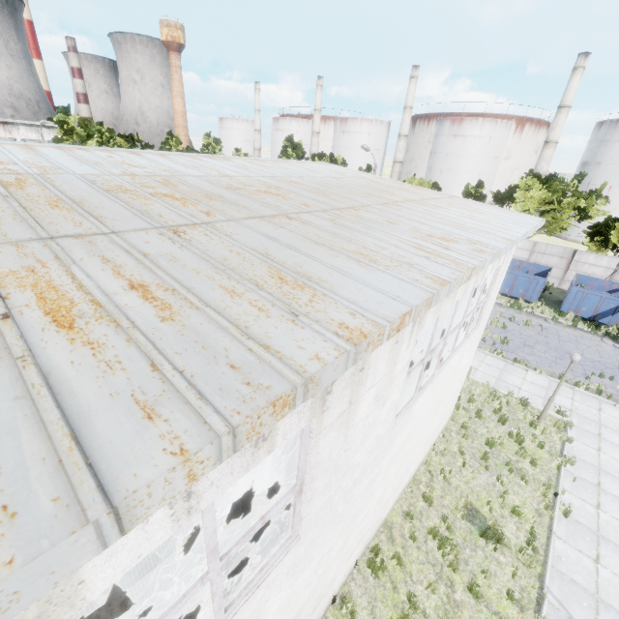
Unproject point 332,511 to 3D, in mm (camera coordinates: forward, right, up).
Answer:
(4570, 336, -2978)

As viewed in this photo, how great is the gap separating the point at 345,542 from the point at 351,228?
19.4ft

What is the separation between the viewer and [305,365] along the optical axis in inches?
74.2

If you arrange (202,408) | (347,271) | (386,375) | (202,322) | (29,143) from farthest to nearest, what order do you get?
(29,143), (386,375), (347,271), (202,322), (202,408)

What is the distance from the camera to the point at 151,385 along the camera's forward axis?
61.6 inches

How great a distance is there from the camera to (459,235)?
18.2 feet

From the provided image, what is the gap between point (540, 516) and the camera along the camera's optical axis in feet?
30.9

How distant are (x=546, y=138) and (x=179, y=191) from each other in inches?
2564

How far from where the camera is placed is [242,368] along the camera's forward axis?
1776 millimetres

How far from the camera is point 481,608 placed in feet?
24.1

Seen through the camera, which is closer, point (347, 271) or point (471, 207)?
point (347, 271)

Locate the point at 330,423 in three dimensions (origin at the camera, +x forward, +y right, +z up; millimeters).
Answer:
(3336, 224, -1225)

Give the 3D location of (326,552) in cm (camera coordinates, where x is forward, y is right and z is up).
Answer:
(518, 28, -407)

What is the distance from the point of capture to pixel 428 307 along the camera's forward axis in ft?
10.4

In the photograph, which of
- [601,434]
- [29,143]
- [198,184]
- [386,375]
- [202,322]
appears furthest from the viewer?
[601,434]

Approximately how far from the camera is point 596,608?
752 cm

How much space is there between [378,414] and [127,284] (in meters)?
3.75

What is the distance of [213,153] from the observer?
59.9 meters

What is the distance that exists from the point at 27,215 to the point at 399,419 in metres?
6.19

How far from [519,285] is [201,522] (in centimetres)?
2879

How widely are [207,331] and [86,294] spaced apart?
93 centimetres

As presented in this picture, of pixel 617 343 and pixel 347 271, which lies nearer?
pixel 347 271

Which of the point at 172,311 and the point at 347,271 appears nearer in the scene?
the point at 172,311
